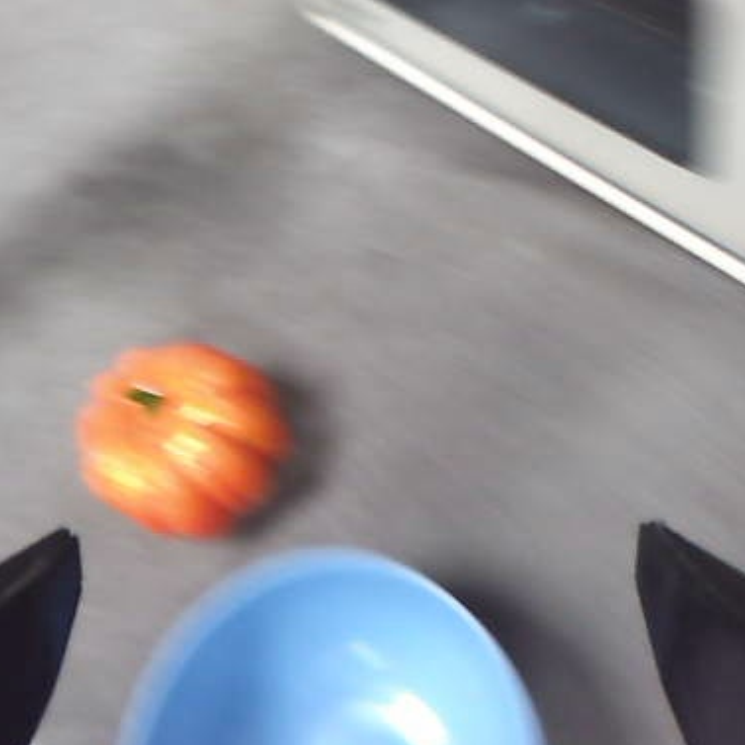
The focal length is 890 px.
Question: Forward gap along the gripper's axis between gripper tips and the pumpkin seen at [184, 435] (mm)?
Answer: 221 millimeters along the approach axis.

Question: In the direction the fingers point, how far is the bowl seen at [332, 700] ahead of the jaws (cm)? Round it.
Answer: Around 16 centimeters to go.

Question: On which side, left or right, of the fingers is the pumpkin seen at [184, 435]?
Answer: Left, as far as I can tell.

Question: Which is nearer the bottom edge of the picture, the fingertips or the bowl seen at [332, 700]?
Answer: The bowl seen at [332, 700] is nearer the bottom of the picture than the fingertips.

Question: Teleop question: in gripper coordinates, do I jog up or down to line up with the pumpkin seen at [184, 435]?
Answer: Move down.

